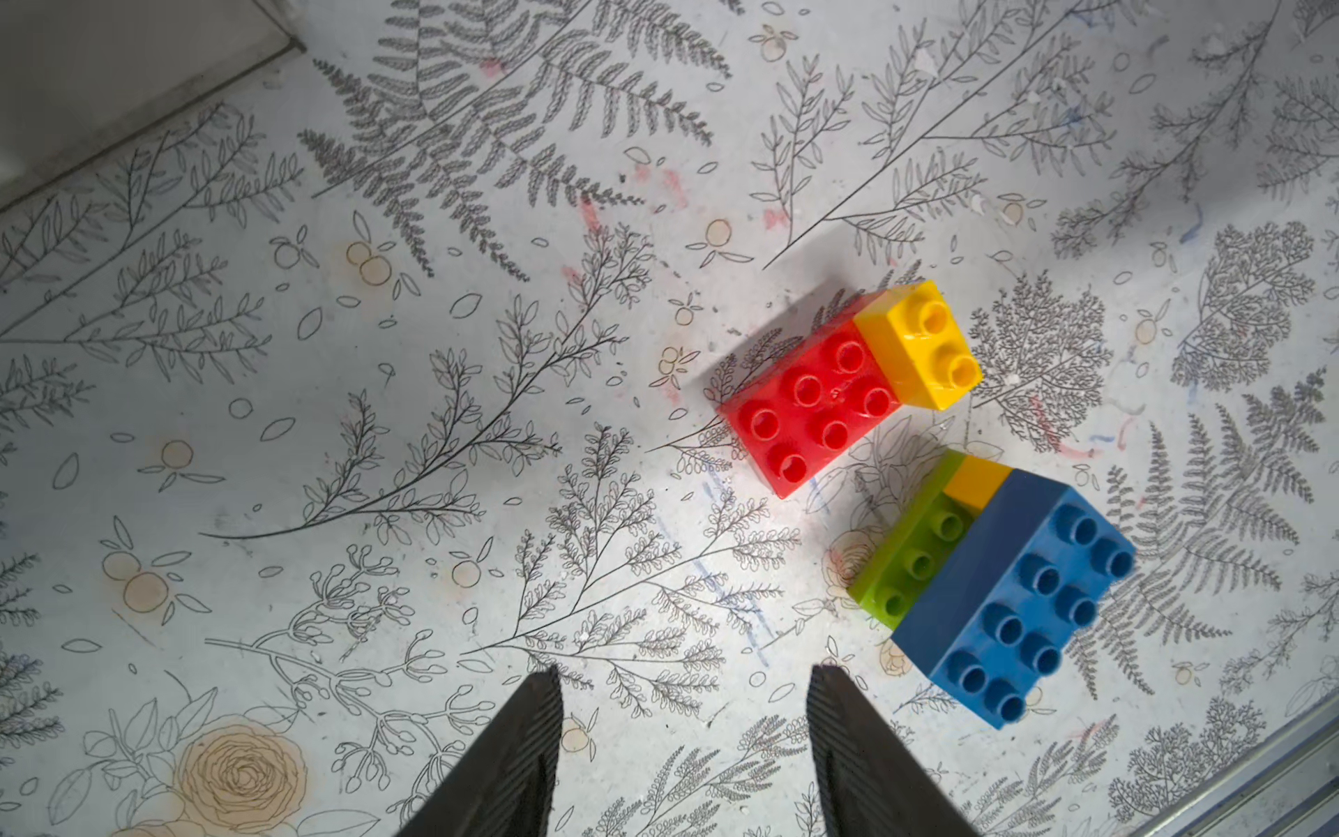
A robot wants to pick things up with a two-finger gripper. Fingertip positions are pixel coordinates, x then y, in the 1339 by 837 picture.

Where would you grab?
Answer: [[918, 689], [1028, 451]]

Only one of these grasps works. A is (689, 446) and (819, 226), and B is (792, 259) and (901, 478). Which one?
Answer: B

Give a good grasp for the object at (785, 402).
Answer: [[780, 319], [868, 463]]

